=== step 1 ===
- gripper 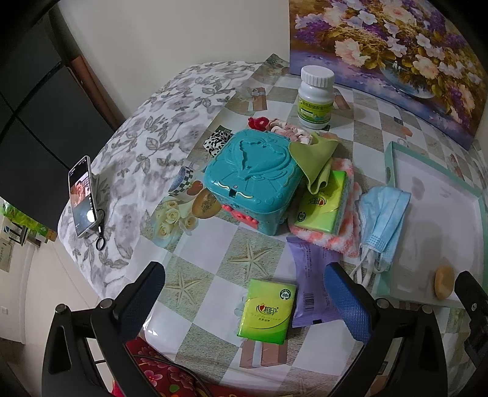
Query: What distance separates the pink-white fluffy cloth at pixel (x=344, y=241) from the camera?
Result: 17.5 cm
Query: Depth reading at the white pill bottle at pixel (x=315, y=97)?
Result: 22.6 cm
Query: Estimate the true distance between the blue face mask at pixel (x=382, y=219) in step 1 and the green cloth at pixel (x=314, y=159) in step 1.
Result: 9.9 cm
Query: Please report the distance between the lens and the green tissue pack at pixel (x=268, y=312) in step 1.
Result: 16.1 cm
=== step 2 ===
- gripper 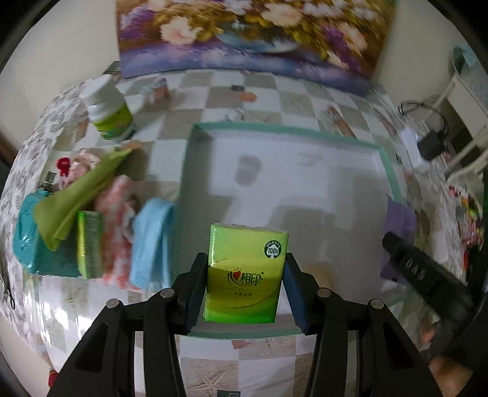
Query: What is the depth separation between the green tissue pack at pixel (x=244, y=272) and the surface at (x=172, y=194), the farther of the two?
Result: 10.2 cm
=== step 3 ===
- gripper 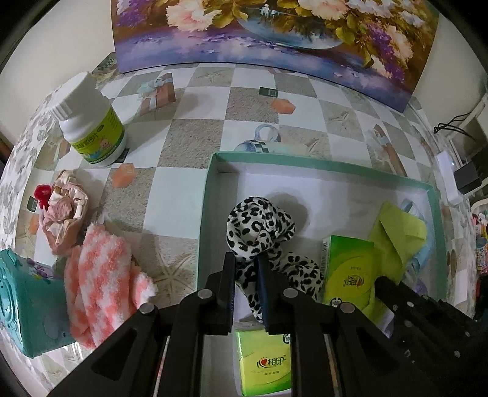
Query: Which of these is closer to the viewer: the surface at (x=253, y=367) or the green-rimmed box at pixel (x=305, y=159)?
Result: the surface at (x=253, y=367)
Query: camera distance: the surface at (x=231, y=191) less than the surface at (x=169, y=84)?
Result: yes
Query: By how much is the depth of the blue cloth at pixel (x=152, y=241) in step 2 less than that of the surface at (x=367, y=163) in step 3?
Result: 5.6 cm
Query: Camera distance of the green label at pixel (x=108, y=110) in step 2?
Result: 17.2 cm
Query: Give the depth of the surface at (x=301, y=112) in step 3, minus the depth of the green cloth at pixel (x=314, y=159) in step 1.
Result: 4.3 cm
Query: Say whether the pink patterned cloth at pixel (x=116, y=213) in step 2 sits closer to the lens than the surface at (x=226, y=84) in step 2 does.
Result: yes
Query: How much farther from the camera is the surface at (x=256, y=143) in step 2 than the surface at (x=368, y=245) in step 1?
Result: 7.4 cm
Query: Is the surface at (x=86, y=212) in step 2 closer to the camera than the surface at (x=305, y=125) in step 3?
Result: yes
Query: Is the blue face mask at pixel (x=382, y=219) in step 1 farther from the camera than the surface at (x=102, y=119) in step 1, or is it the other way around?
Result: the surface at (x=102, y=119) in step 1
